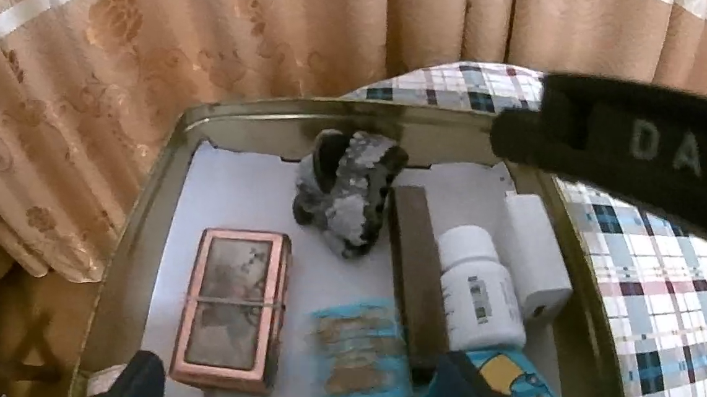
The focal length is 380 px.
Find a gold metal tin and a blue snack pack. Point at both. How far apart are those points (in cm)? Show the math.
Gold metal tin: pixel (137, 227), depth ≈ 15.9 cm
Blue snack pack: pixel (360, 363), depth ≈ 12.3 cm
Gap in the image plane ≈ 10.5 cm
Depth gap = 15.9 − 12.3 = 3.6 cm
Distance = √(gap in the image plane² + depth gap²) = √(10.5² + 3.6²) = 11.1 cm
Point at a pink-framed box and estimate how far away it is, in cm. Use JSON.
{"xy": [233, 310], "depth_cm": 15.2}
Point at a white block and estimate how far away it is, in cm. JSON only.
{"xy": [537, 251], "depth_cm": 13.7}
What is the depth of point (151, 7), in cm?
37.7
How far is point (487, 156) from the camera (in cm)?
20.3
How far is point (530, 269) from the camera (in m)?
0.13
